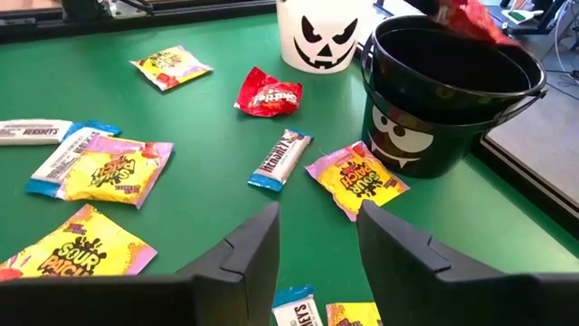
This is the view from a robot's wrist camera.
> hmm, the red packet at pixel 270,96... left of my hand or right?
left
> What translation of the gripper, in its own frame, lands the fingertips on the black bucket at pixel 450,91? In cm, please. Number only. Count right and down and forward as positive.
(10.5, -3.0, 12.8)
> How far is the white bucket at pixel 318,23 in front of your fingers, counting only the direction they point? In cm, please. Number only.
31.4
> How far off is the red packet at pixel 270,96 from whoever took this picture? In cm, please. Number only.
36.0
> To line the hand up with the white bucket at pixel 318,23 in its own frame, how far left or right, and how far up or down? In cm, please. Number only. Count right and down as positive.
(1.9, -9.2)
